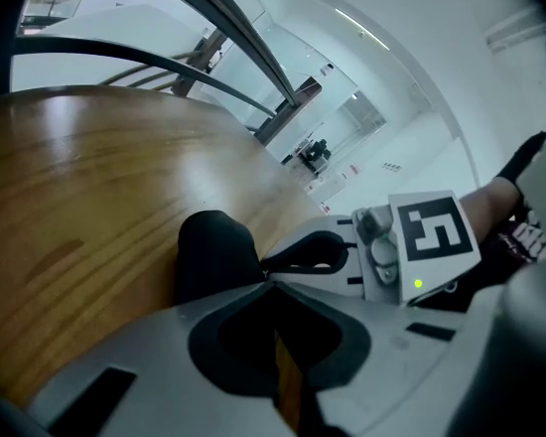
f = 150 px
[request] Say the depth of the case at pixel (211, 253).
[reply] 10.7 cm
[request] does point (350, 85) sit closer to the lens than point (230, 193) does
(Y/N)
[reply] N
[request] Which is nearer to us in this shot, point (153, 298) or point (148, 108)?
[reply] Point (153, 298)
